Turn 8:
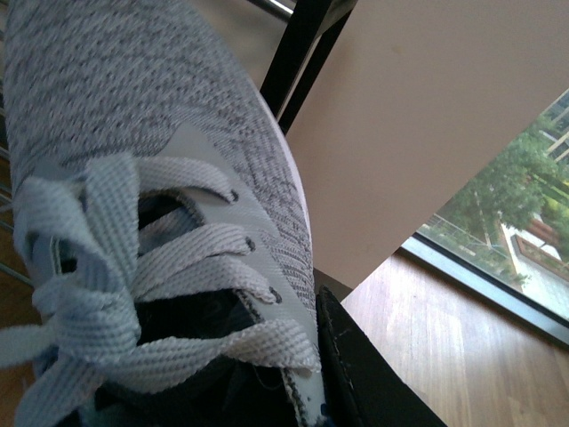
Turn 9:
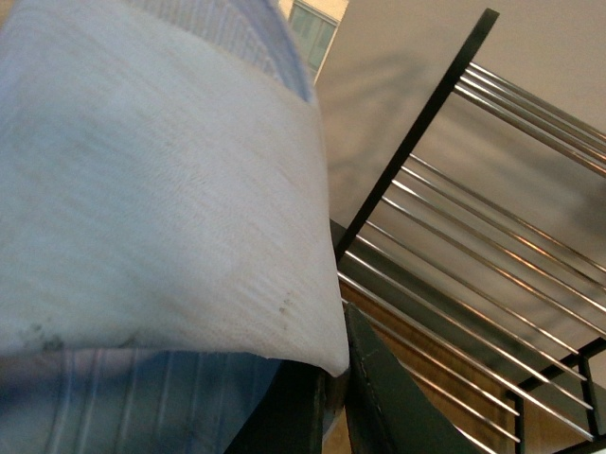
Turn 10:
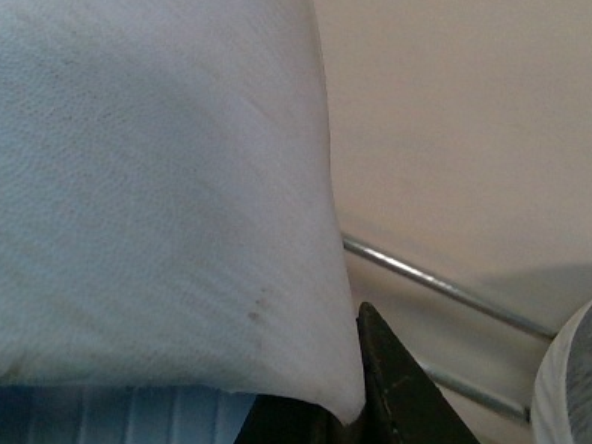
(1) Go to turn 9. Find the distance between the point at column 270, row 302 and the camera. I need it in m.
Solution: 0.065 m
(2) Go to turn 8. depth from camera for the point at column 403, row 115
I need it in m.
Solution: 0.422 m
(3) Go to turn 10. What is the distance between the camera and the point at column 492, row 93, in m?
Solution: 0.299 m
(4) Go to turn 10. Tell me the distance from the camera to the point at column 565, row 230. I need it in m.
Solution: 0.328 m
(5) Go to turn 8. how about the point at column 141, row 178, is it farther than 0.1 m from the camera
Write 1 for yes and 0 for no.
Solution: 0
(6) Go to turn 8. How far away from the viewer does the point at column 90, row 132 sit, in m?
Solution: 0.081 m
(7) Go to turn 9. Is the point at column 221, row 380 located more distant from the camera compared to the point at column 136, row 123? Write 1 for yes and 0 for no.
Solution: 1
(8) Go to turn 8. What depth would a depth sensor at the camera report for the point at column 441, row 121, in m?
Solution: 0.415 m
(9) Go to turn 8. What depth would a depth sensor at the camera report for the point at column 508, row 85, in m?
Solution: 0.376 m
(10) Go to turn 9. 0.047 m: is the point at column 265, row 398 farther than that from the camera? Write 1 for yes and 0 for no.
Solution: 1
